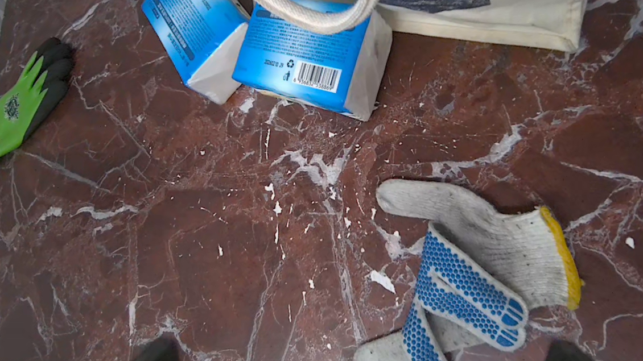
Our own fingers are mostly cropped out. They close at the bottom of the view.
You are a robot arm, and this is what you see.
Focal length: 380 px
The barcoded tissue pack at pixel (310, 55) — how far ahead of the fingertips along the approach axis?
28 centimeters in the pointing direction.
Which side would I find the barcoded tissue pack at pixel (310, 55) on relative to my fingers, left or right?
Left, that's it.
